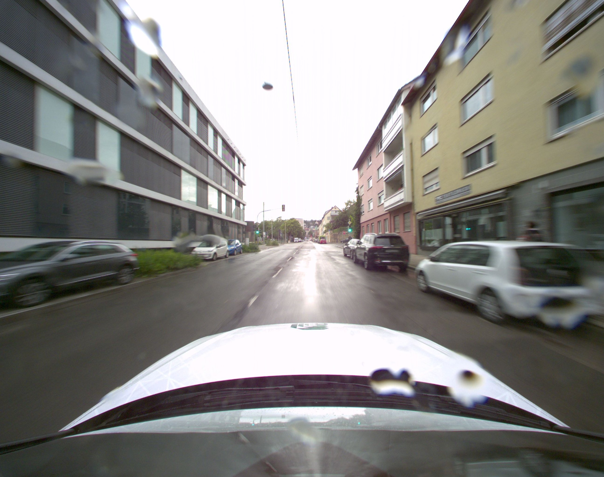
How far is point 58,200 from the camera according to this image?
10466 millimetres

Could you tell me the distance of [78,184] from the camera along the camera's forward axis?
11522 millimetres

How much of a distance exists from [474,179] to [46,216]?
19546 mm

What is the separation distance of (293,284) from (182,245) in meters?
16.7

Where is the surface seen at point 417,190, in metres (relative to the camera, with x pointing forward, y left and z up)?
(16.19, -7.97, 3.31)

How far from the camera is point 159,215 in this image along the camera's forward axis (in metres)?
17.6

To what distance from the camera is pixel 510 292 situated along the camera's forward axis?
378cm

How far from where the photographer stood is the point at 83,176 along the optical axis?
11.4 metres

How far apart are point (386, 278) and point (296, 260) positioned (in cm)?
765

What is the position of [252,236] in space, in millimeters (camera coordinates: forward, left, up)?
(50709, 12192, 26)

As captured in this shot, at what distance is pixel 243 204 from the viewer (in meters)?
39.6

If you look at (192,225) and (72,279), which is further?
(192,225)

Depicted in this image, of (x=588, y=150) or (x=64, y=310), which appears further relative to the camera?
(x=588, y=150)

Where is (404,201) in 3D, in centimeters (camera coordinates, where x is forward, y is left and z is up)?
(1699, -741, 266)

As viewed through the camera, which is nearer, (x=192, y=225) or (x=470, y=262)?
(x=470, y=262)

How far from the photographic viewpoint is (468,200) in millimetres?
10770

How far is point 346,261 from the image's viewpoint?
14355 millimetres

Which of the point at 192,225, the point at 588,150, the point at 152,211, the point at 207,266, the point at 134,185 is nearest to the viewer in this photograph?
the point at 588,150

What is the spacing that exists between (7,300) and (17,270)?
659mm

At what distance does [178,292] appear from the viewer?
656 cm

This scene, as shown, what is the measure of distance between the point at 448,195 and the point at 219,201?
84.2 feet

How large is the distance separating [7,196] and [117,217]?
16.0 ft

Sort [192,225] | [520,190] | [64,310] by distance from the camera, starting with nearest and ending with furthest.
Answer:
[64,310] → [520,190] → [192,225]
